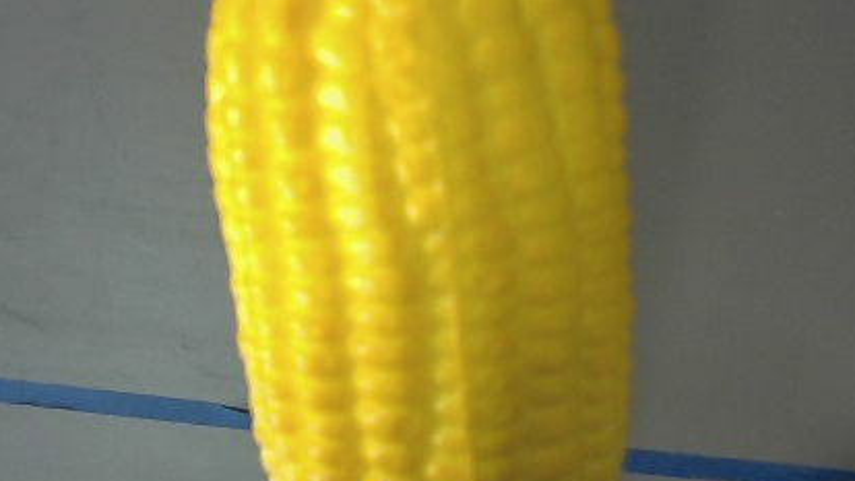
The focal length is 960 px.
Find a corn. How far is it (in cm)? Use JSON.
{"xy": [414, 83], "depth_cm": 10.4}
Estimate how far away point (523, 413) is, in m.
0.114
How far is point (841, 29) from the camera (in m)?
0.350
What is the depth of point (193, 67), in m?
0.357
